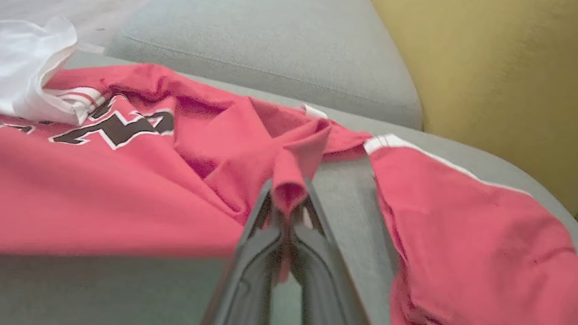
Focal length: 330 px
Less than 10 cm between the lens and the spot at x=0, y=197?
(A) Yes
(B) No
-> (B) No
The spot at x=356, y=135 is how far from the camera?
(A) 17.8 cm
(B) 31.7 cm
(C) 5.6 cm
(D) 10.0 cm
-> (B) 31.7 cm
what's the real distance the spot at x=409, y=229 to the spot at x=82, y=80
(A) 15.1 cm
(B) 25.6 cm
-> (B) 25.6 cm
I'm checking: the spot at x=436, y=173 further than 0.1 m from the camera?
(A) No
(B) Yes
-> (B) Yes
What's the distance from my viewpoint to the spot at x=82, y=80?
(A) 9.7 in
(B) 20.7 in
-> (A) 9.7 in
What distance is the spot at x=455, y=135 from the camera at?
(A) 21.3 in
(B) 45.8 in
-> (A) 21.3 in
